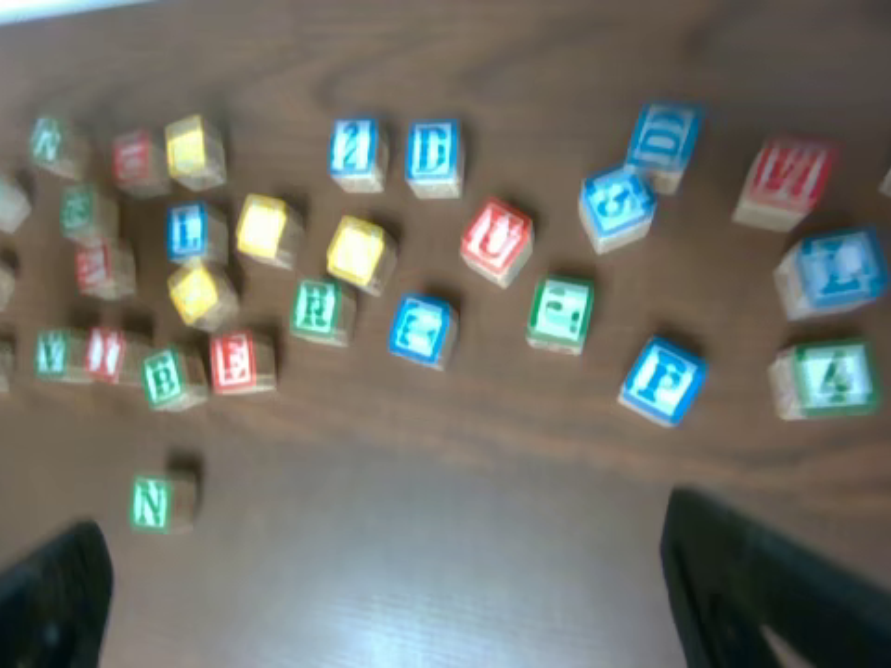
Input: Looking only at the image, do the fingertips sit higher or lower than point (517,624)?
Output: higher
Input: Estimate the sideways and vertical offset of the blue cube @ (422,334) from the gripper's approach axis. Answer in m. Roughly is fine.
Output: right by 0.03 meters / down by 0.08 meters
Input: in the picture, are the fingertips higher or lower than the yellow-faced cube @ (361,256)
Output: lower
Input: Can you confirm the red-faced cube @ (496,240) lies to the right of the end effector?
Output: yep
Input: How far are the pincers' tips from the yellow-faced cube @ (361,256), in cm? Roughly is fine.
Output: around 29 centimeters
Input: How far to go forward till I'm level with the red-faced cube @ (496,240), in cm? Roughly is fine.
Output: around 26 centimeters
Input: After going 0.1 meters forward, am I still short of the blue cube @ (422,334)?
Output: yep
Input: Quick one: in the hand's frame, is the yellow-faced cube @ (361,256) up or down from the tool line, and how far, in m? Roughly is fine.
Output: down by 0.04 meters
